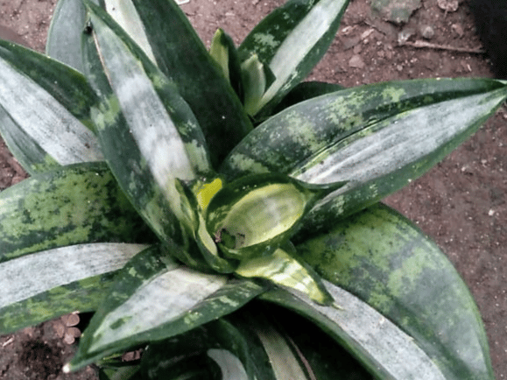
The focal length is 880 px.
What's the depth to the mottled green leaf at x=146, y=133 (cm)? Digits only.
32.7
